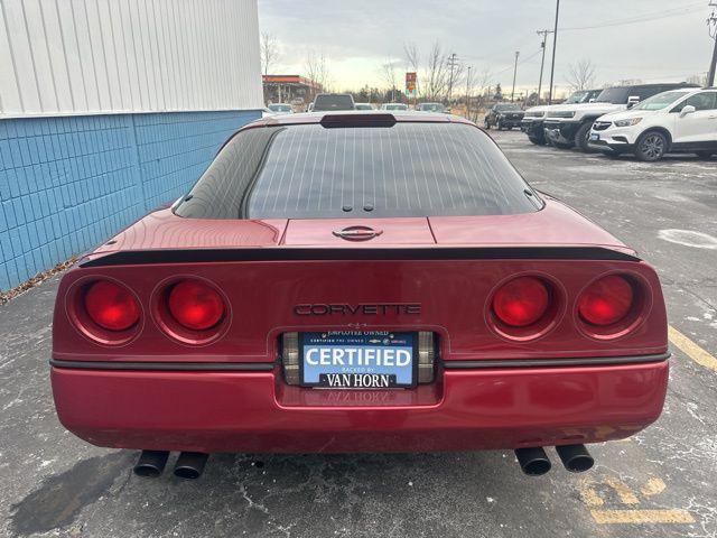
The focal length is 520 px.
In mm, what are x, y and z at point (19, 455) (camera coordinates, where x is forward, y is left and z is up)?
(2555, 1680, -925)

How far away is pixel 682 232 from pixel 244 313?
7.24 m

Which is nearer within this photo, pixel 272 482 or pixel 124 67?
pixel 272 482

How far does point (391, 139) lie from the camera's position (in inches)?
101

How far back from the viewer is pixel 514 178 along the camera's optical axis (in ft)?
7.89

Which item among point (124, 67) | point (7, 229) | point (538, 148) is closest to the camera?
point (7, 229)

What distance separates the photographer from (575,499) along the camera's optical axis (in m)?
2.23

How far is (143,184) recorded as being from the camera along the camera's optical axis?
761 centimetres

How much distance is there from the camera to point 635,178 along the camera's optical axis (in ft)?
40.2

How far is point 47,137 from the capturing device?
5312mm

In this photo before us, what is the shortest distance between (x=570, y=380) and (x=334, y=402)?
0.80m

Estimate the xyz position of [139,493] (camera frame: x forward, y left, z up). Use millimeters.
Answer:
(2271, 966, -990)

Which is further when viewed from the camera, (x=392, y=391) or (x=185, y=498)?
(x=185, y=498)

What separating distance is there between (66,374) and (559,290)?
1.71m

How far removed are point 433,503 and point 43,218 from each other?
496 cm

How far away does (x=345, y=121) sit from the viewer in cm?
273

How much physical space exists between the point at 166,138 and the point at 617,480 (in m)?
8.15

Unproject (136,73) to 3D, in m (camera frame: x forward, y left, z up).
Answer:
(7.39, 3.19, 2.80)

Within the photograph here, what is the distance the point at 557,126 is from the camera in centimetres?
1903

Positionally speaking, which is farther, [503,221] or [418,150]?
[418,150]

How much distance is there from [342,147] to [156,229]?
963 mm

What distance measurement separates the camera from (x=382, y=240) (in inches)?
68.2

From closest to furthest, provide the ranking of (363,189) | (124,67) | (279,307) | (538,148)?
(279,307) < (363,189) < (124,67) < (538,148)
